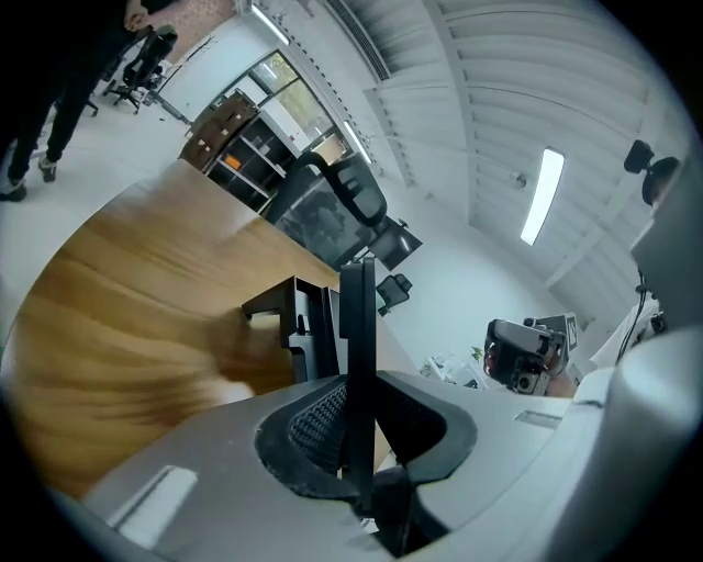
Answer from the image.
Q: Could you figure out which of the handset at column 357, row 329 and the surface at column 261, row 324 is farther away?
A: the surface at column 261, row 324
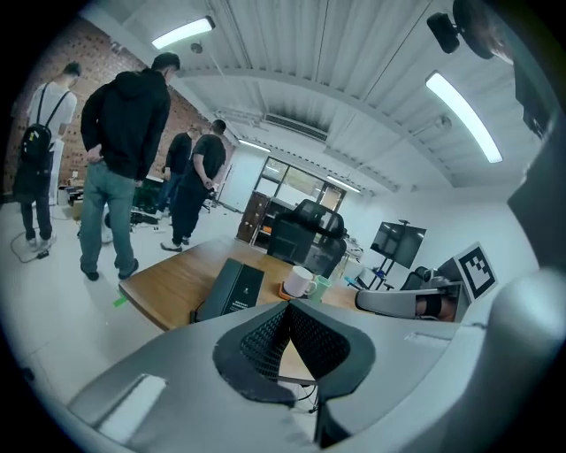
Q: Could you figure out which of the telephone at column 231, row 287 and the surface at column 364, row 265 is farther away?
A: the surface at column 364, row 265
